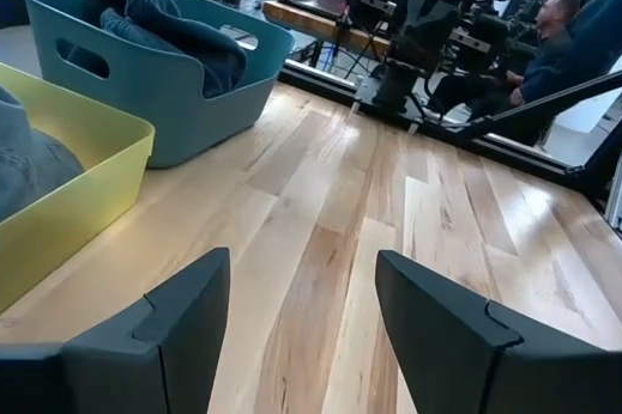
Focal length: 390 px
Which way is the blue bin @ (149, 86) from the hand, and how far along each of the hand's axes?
left by 11.2 centimeters / up by 3.7 centimeters / forward by 22.5 centimeters
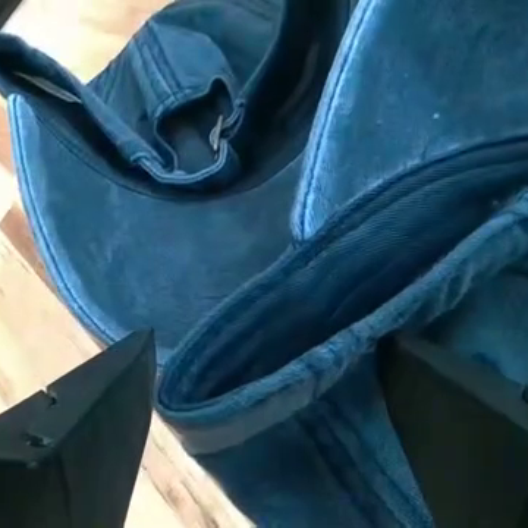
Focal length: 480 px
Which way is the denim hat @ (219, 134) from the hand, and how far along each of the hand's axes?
left by 1.6 centimeters / up by 3.8 centimeters / forward by 10.4 centimeters
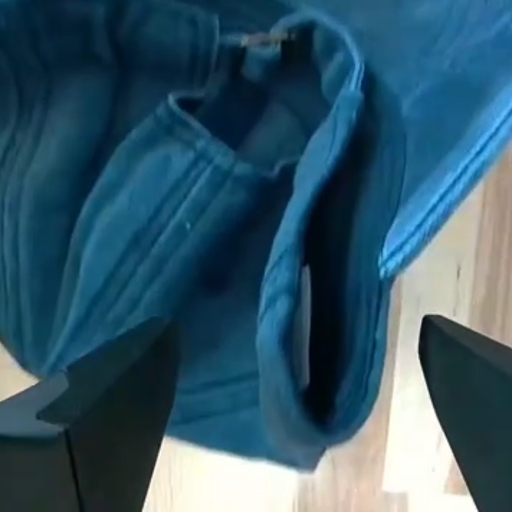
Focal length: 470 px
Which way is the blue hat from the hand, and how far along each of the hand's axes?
left by 3.1 centimeters / up by 3.5 centimeters / forward by 4.9 centimeters
